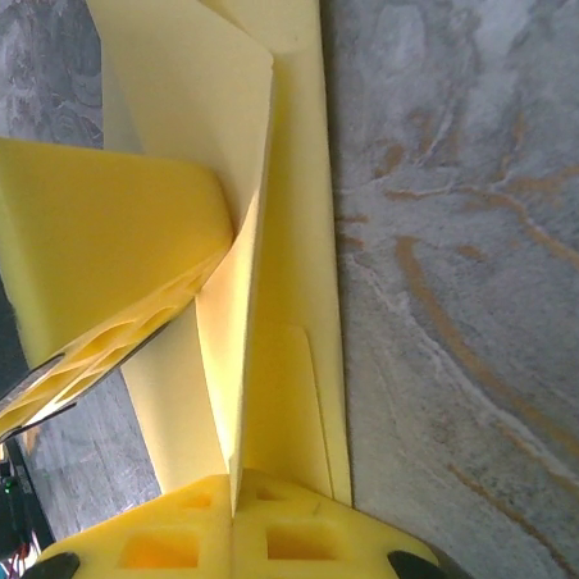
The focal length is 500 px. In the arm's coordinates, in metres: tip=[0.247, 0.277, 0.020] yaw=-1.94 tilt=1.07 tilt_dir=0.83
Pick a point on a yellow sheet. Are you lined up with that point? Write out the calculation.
Yellow sheet: pixel (188, 80)
Spot straight below the gripper: (275, 484)
Gap right in the image ≈ -0.015 m
Gap up in the image ≈ 0.079 m
Image right, in the arm's axes = (cos(yaw), sin(yaw)) = (cos(-1.94), sin(-1.94)) = (-0.361, -0.933)
Image up, in the arm's axes = (-sin(yaw), cos(yaw)) = (0.933, -0.361)
Move = gap right × image right + gap up × image up = -0.015 × (-0.361, -0.933) + 0.079 × (0.933, -0.361) = (0.079, -0.015) m
Goal = tip + move = (0.247, 0.277) + (0.079, -0.015) = (0.326, 0.262) m
Length of the move = √(0.079² + (-0.015)²) = 0.080 m
Lined up (within 0.02 m)? 0.080 ≥ 0.02, so no
